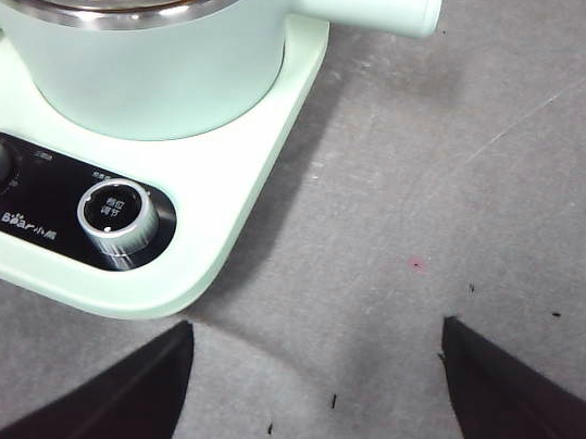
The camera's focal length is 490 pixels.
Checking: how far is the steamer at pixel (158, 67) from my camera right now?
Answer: 233 mm
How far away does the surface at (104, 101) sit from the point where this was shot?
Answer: 255 mm
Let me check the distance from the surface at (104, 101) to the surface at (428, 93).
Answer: 240 mm
